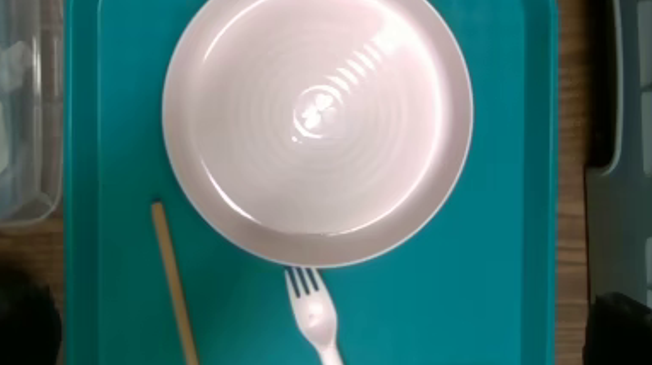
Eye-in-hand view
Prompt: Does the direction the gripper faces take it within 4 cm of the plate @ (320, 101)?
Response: No

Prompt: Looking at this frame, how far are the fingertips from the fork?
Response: 26.3 cm

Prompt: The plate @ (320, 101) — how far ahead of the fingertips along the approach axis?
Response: 24.7 cm

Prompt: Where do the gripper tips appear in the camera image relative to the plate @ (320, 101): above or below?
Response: Below

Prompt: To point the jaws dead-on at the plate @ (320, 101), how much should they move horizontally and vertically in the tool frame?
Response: 0.3 cm left / 7.2 cm down

